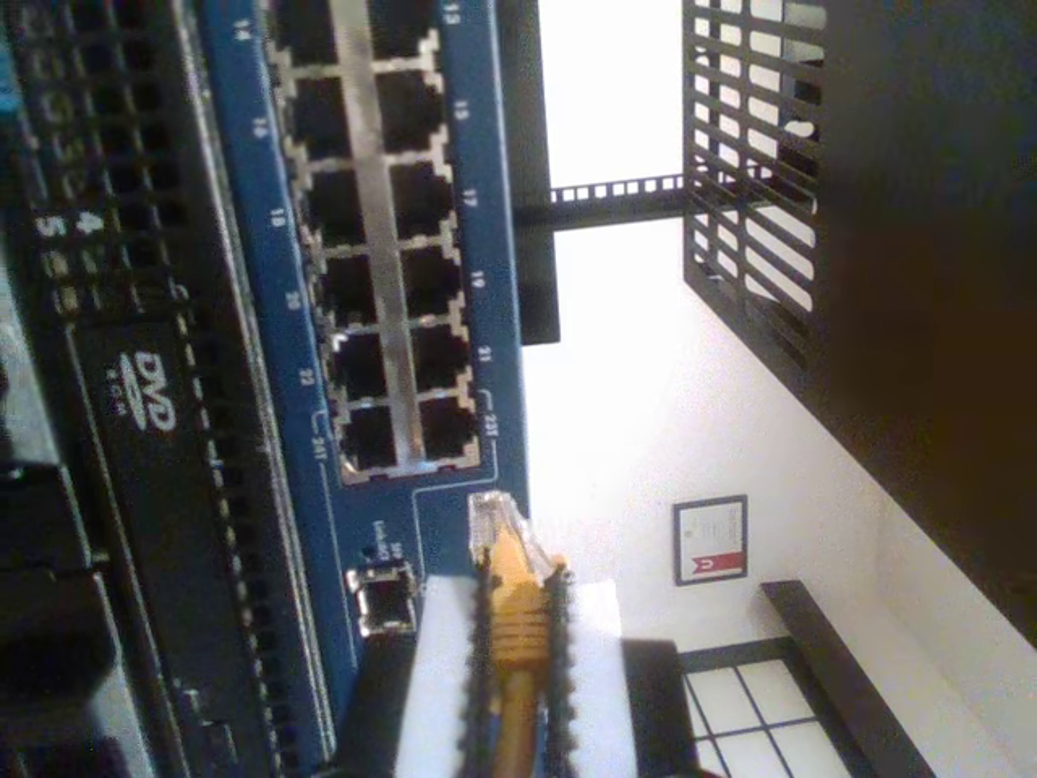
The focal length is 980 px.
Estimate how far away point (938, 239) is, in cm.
31.8
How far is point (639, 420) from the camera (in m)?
2.955
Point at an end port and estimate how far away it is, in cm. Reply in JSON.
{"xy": [448, 425], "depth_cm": 17.9}
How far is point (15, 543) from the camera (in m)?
0.160
